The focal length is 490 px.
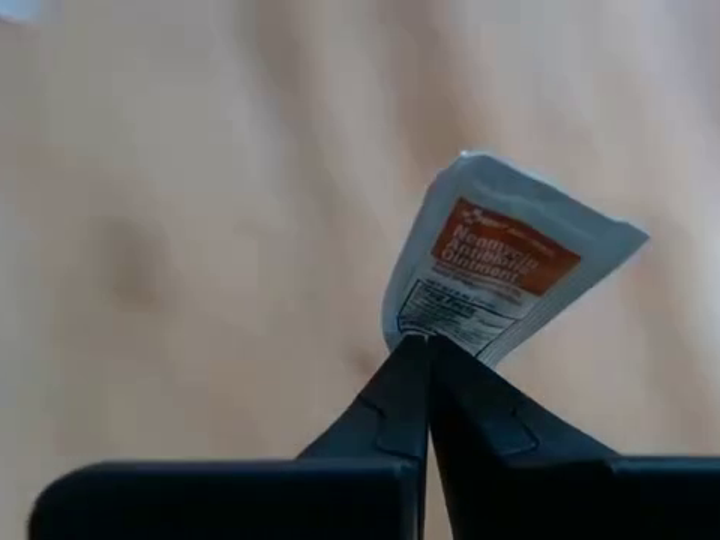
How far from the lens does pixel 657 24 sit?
24.3cm

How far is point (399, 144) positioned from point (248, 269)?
8.6cm

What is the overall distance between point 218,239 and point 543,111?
0.159 meters

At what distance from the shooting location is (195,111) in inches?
7.61

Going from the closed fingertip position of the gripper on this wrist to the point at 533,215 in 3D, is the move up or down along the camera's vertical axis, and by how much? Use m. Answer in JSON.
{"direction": "up", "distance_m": 0.029}

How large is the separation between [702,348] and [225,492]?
0.856ft

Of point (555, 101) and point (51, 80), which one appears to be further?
point (555, 101)

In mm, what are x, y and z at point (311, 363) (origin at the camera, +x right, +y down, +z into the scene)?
(-20, 38, 200)

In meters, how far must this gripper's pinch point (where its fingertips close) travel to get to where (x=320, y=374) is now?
0.100

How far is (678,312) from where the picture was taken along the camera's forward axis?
22.7 centimetres

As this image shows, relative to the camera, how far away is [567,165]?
228 mm

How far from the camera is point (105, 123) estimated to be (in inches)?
7.39

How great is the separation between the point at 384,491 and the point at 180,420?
175 mm

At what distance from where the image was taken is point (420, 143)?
216 millimetres

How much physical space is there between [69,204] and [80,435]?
0.086 meters

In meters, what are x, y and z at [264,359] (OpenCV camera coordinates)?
(-0.038, 0.036, 0.197)

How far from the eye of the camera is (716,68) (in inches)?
9.77

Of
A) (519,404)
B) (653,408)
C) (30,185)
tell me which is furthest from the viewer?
(653,408)

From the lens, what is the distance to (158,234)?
196 millimetres

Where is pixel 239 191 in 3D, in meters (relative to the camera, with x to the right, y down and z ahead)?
(-0.049, -0.032, 0.204)

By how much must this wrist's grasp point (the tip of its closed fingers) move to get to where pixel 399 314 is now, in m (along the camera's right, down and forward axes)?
(-0.007, -0.009, 0.001)

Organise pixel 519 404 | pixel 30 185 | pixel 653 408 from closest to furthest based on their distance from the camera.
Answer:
1. pixel 519 404
2. pixel 30 185
3. pixel 653 408

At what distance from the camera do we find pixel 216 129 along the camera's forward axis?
0.196 m

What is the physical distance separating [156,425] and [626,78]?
268 mm

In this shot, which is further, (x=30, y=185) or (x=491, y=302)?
(x=30, y=185)

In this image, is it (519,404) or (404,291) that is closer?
(519,404)

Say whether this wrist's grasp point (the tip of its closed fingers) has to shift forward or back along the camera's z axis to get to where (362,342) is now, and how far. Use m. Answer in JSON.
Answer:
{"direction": "forward", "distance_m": 0.095}
